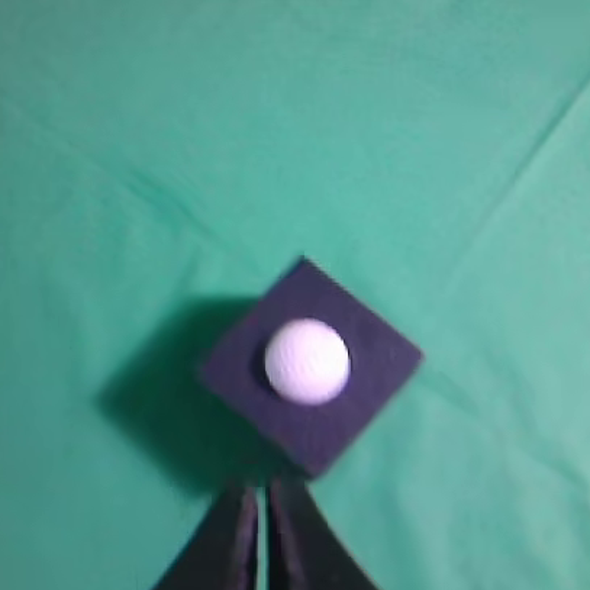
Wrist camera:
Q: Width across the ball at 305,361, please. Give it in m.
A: 0.044 metres
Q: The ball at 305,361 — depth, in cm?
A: 35.8 centimetres
